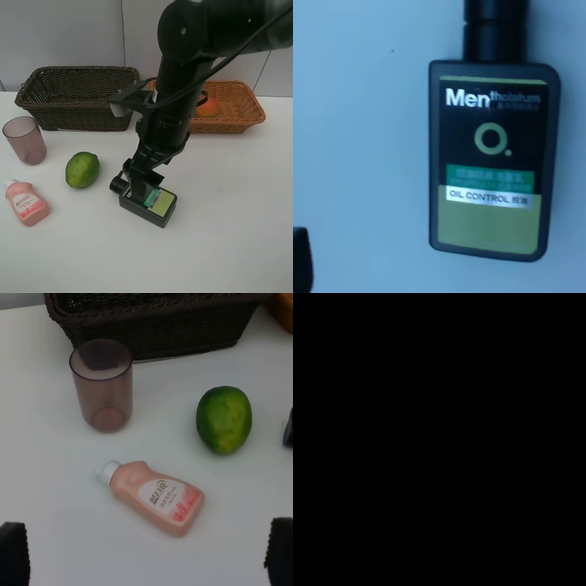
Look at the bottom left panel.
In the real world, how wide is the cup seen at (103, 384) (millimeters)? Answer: Just about 63 mm.
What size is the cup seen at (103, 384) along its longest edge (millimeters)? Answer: Probably 109 mm.
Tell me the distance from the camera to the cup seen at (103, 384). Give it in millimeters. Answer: Roughly 388 mm from the viewpoint.
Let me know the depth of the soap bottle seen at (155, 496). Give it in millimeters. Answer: 376 mm, roughly.
